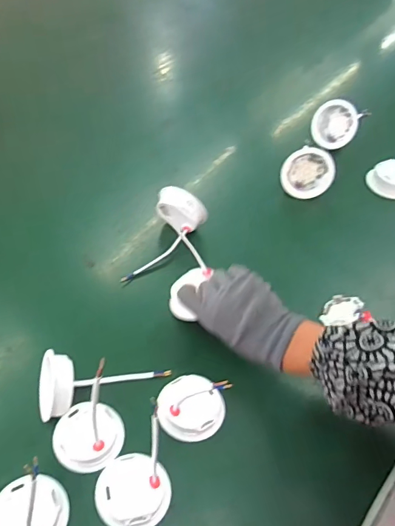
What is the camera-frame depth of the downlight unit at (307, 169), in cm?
66.4
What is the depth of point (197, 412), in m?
0.460
